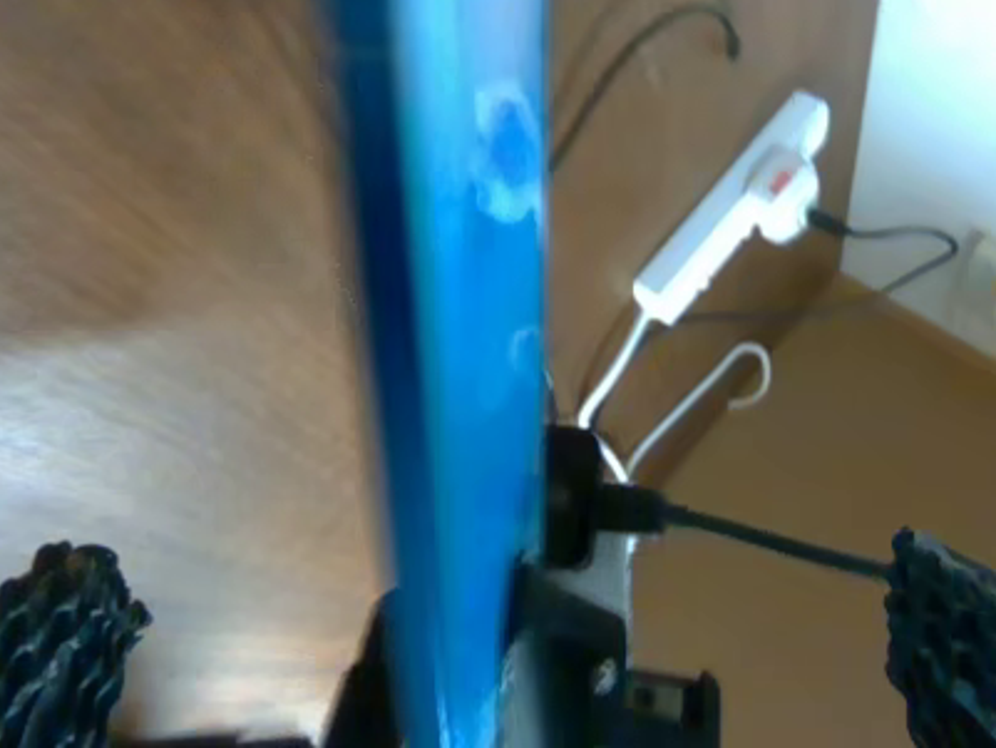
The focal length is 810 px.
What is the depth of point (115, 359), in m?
0.295
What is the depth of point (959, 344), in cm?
93.6
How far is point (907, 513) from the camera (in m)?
0.863
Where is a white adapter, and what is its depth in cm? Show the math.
Position in the image: (766, 190)
Endpoints: (661, 322), (828, 125)
Span in the image = √((828 - 661)² + (322 - 125)²) = 258 px
Actual span ≈ 19.9 cm
Depth = focal length × actual span / span in the image = 810 × 19.9 / 258 = 62.5 cm
